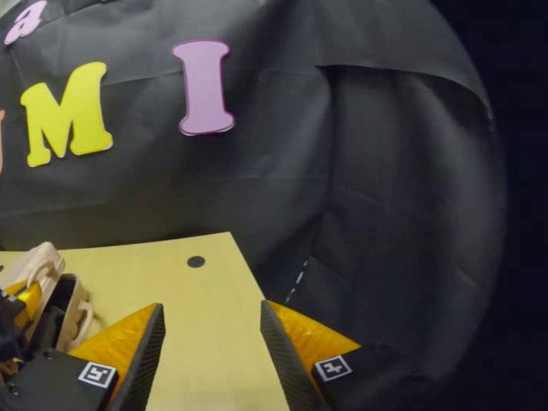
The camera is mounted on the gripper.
The distance between the lens and pixel <71, 259> is 66.6 cm.
Along the camera's viewing axis, pixel <114, 311> is 51.0 cm out.
Straight-line distance, pixel <358, 166> to pixel <203, 393>: 91.0 cm.
The depth of pixel <232, 281> is 68.9 cm.
